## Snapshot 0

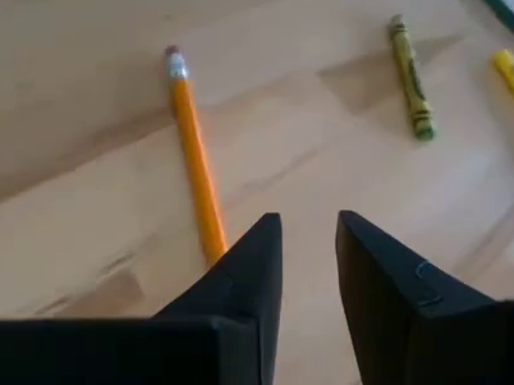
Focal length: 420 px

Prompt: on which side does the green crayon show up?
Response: right

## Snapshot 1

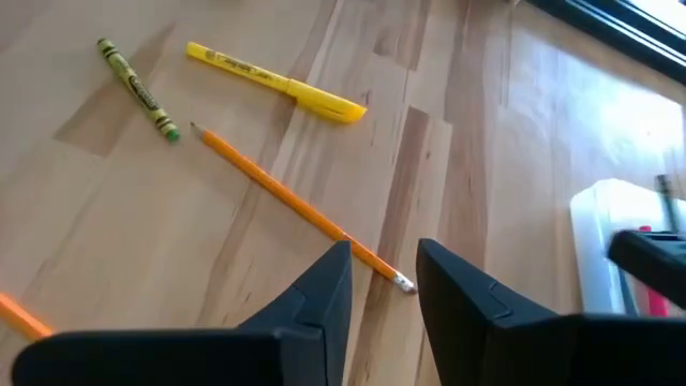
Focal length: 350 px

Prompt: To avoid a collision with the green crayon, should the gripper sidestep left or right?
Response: right

